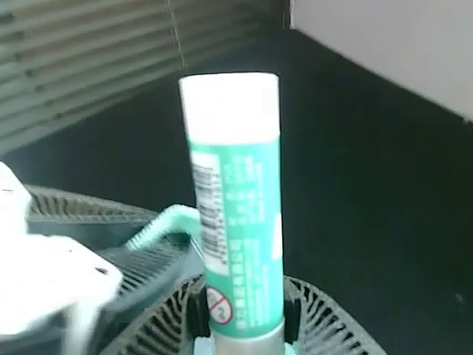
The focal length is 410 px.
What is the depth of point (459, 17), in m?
0.47
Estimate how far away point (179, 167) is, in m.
0.52
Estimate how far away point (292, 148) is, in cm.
53.3
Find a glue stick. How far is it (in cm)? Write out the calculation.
Pixel: (236, 230)
Opposite edges: (201, 239), (281, 237)
Size in the image = √((281 − 201)² + (239 − 237)²) = 80 px
Real size ≈ 2.2 cm
Distance from the camera = focal length × real size / size in the image = 410 × 2.2 / 80 = 11.3 cm
